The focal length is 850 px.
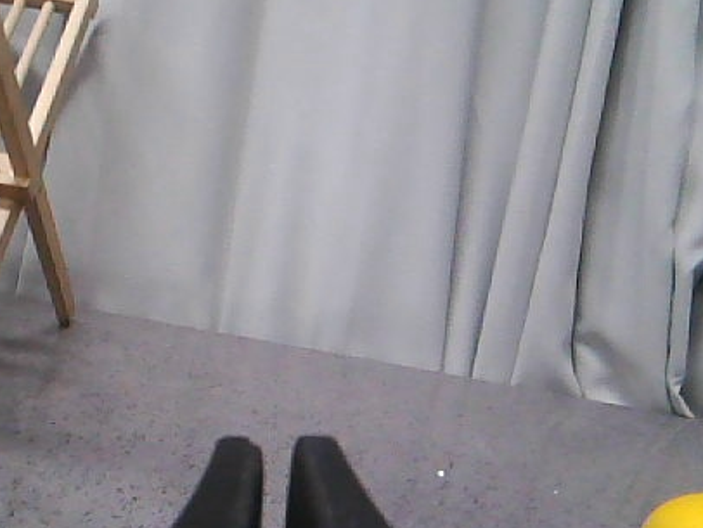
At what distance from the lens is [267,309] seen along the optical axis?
737 mm

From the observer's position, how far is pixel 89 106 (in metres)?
0.676

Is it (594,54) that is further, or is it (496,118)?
(496,118)

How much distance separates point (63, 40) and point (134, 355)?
238 mm

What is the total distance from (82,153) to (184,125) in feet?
0.289

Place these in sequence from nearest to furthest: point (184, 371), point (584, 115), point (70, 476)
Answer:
point (70, 476) → point (184, 371) → point (584, 115)

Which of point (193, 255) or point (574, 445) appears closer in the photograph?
point (574, 445)

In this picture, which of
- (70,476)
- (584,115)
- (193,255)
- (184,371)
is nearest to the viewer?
(70,476)

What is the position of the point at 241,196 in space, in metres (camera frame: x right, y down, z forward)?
(-0.093, -0.057, 0.718)

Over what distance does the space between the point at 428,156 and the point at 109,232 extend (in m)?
0.274

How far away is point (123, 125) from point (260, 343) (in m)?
0.216

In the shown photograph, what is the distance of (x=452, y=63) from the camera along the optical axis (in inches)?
26.84

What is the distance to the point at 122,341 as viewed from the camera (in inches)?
26.36

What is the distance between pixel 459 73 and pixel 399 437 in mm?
292

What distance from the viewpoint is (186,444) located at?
0.517 metres

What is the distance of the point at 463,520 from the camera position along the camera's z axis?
1.613 ft

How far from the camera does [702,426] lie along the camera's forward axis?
72.2 centimetres

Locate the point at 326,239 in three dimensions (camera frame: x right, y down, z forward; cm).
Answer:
(-2.1, -2.1, 72.0)

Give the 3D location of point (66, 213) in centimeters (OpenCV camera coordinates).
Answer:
(-24.0, -4.2, 70.4)

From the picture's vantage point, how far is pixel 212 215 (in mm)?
716

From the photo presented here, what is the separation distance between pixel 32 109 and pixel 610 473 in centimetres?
48.5

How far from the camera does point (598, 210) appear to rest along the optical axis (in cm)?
71.8

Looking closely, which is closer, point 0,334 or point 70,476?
point 70,476
